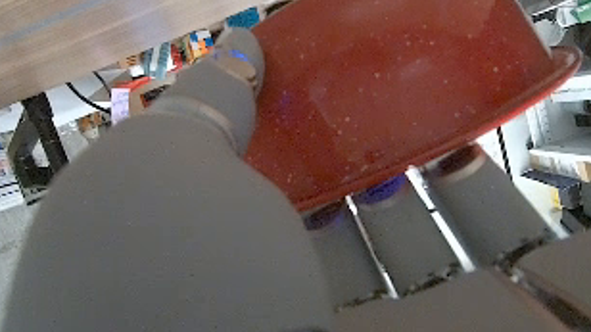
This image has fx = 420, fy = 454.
Prompt: Are the camera and pixel (559, 125) separated by more than 100 centimetres? (Y/N)
Response: Y

Prompt: How far does the camera sit from pixel (162, 60)? Tell me briefly.
Response: Its depth is about 87 centimetres.

Prompt: Distance between pixel (4, 16) and pixel (162, 60) please
Tell me briefly.
Response: Looks like 43 centimetres.

